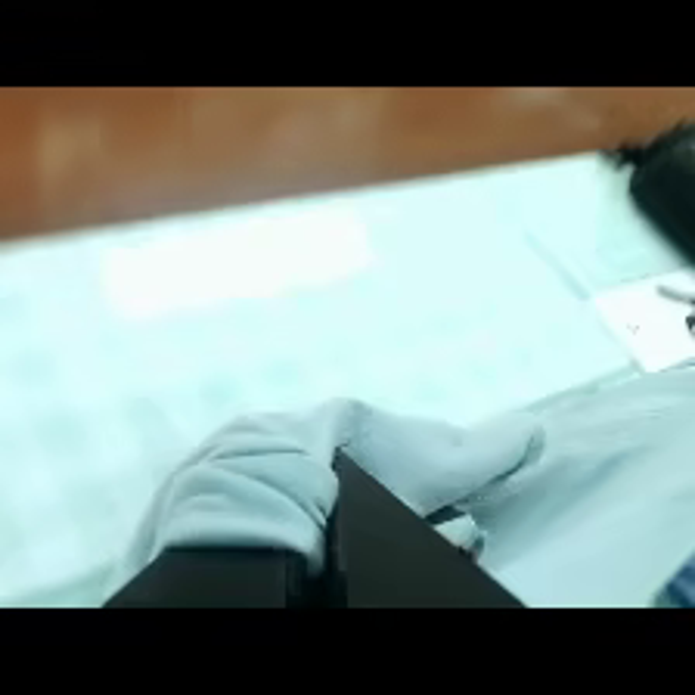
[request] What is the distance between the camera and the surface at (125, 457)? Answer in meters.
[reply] About 0.668 m.
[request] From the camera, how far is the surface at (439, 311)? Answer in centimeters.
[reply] Estimated at 90.7 cm.
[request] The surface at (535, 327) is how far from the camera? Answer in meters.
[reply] Roughly 0.943 m.
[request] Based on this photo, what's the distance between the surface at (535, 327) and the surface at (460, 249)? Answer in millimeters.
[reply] Somewhere around 140 mm.
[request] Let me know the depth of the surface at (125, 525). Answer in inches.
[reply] Estimated at 24.8 in.
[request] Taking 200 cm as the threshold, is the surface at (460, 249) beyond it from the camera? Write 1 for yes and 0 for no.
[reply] 0
